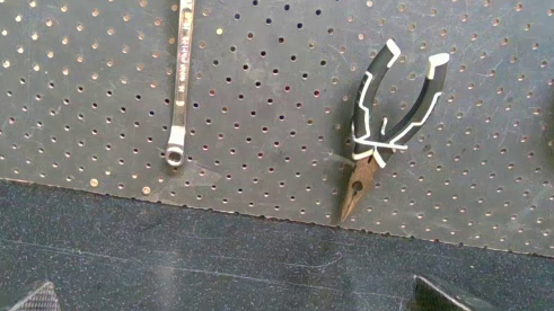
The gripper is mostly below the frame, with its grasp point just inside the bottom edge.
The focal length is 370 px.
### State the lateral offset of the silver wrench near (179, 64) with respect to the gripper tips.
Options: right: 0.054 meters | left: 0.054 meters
left: 0.054 meters

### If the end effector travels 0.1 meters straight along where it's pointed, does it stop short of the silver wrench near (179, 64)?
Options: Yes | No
Yes

